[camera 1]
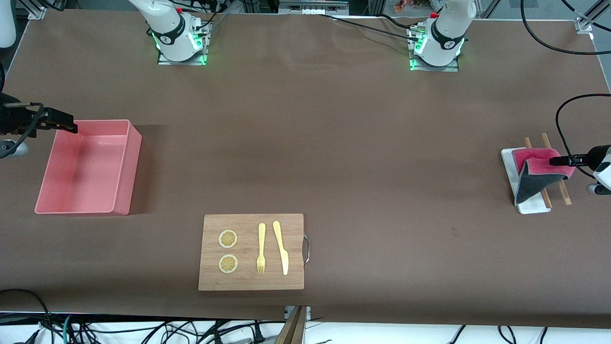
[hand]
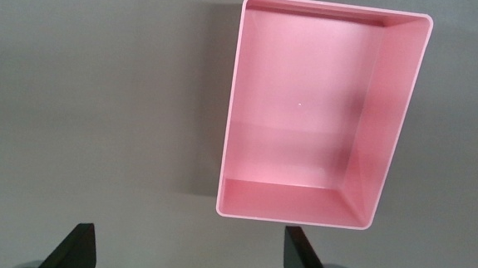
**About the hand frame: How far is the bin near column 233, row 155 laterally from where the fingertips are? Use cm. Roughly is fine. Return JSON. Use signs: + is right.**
{"right_cm": 5}

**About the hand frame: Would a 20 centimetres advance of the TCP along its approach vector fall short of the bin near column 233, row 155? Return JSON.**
{"answer": true}

